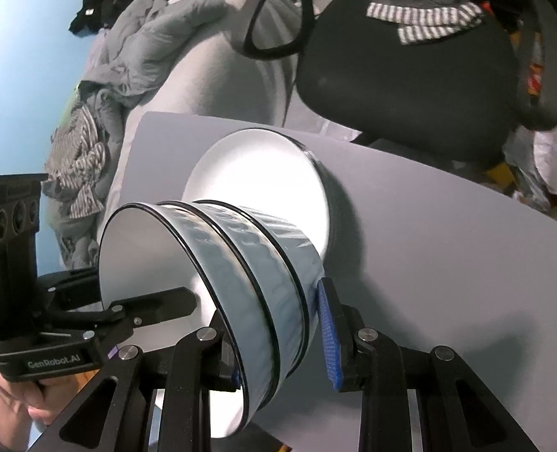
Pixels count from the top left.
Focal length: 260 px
camera-to-spot at pixel [169, 133] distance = 38 centimeters
the spot at pixel [206, 85] farther than the spot at pixel [135, 177] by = 32 centimeters
camera-to-spot at pixel [367, 282] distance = 22 centimeters
the spot at pixel [130, 263] depth estimate = 14 centimeters
the spot at pixel [237, 231] range from camera = 11 centimeters
camera-to-spot at pixel [428, 179] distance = 19 centimeters
